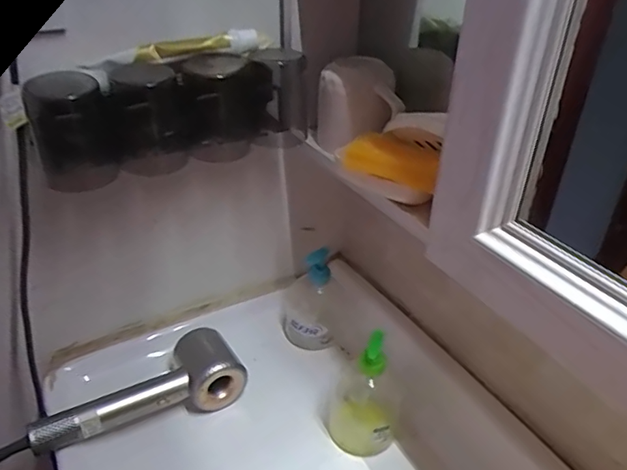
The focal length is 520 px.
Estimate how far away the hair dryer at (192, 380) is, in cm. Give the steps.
Opposite edges: (36, 453), (225, 341)
Physical size ≈ 28.4 cm
Size in pixels = √((225 − 36)² + (453 − 341)²) = 220 px
Distance from the camera = focal length × physical size ÷ size in pixels = 520 × 28.4 ÷ 220 = 67.1 cm
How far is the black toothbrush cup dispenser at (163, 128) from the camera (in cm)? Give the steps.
Opposite edges: (32, 136), (304, 102)
Physical size ≈ 30.6 cm
Size in pixels = √((304 − 32)² + (136 − 102)²) = 274 px
Distance from the camera = focal length × physical size ÷ size in pixels = 520 × 30.6 ÷ 274 = 58.1 cm
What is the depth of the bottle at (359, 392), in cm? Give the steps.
Opposite edges: (377, 329), (356, 455)
Physical size ≈ 15.3 cm
Size in pixels = √((377 − 356)² + (455 − 329)²) = 128 px
Distance from the camera = focal length × physical size ÷ size in pixels = 520 × 15.3 ÷ 128 = 62.2 cm
